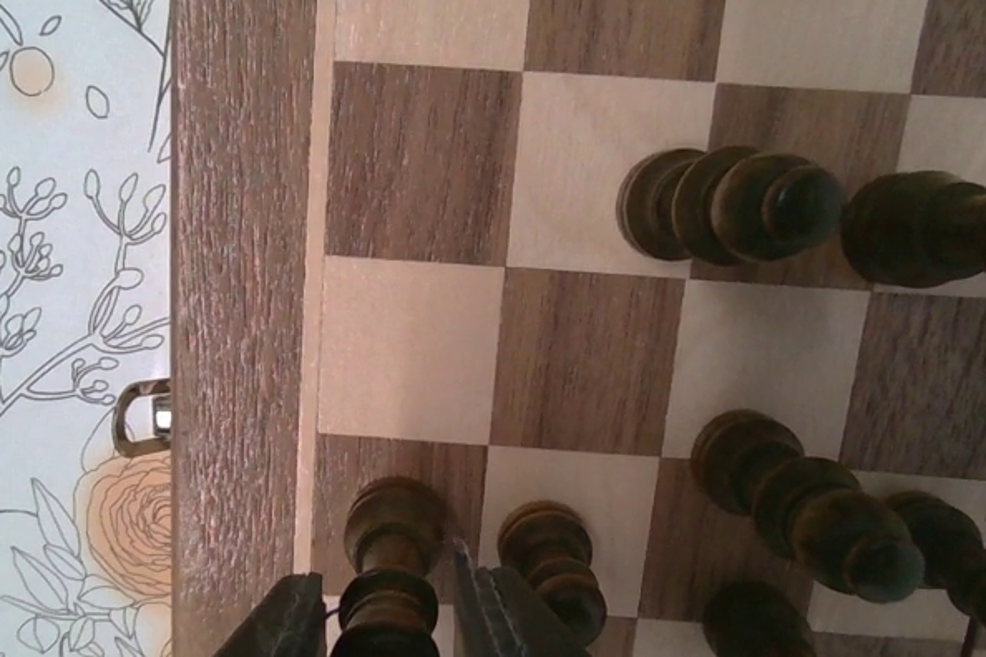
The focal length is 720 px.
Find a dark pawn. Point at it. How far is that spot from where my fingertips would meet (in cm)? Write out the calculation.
Where the fingertips would meet: at (404, 611), depth ≈ 9.5 cm
Dark pawn: at (824, 525), depth ≈ 8.8 cm
Ahead = object depth − fingertip depth = 8.8 − 9.5 = -0.7 cm
Right of the fingertips ≈ 5.2 cm
Down from the fingertips ≈ -1.3 cm
Straight-line distance = √(ahead² + right² + down²) = √((-0.7)² + 5.2² + (-1.3)²) = 5.4 cm
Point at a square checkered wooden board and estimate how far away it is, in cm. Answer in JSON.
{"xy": [525, 360], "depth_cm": 12.0}
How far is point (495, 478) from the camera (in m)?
0.125
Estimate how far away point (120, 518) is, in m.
0.155
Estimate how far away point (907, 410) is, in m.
0.119
